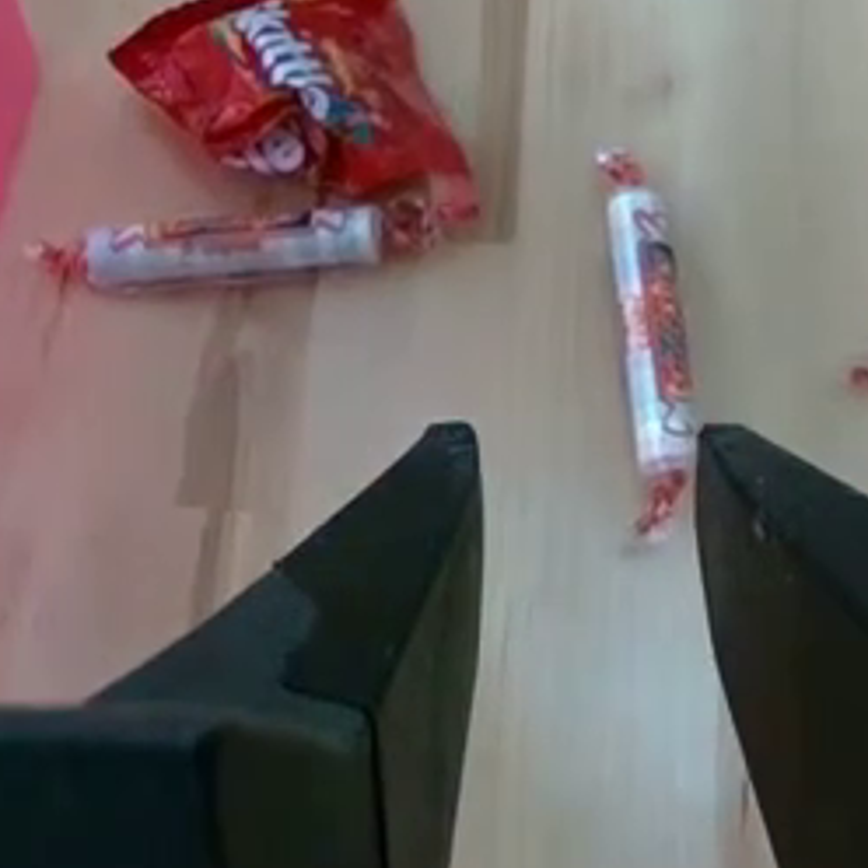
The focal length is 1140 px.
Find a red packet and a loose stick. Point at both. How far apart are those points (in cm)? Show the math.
Red packet: at (299, 75), depth ≈ 24.9 cm
Loose stick: at (649, 316), depth ≈ 24.0 cm
Gap in the image plane ≈ 9.2 cm
Depth gap = 24.9 - 24.0 = 0.9 cm
Distance = √(gap in the image plane² + depth gap²) = √(9.2² + 0.9²) = 9.2 cm
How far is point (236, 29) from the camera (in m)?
0.263
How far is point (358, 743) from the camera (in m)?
0.054
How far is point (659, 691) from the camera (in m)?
0.220
